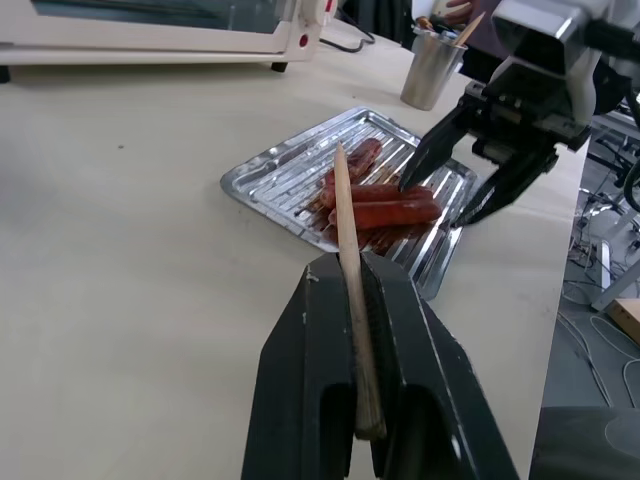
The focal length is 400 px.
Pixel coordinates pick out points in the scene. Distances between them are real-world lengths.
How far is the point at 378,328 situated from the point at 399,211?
19.0cm

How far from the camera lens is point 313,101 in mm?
425

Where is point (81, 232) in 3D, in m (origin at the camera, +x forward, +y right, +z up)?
(0.186, -0.111, 0.004)

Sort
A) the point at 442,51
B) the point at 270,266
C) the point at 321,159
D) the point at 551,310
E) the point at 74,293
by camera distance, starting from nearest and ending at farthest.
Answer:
1. the point at 74,293
2. the point at 270,266
3. the point at 551,310
4. the point at 321,159
5. the point at 442,51

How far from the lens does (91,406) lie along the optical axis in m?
0.13

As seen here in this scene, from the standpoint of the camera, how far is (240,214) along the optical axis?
0.22 meters

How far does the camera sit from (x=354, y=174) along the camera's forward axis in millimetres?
281

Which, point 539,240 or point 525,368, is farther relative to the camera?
point 539,240

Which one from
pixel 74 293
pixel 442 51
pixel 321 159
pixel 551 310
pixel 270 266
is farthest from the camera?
pixel 442 51

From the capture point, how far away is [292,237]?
220 mm

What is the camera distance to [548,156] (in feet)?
0.80

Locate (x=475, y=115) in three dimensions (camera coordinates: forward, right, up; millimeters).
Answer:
(265, 109, 86)

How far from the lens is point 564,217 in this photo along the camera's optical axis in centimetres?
38.1

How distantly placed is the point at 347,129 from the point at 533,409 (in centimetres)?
27.4

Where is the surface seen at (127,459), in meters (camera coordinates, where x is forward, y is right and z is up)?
(0.117, -0.056, -0.065)

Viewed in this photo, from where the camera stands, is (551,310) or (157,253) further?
(551,310)

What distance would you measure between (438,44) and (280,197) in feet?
1.25

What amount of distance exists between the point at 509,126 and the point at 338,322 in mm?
241

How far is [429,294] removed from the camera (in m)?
0.21

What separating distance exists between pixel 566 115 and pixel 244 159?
0.20m

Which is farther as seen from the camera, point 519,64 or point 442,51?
point 442,51

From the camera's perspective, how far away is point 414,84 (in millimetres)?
532

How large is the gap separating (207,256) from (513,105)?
7.99 inches
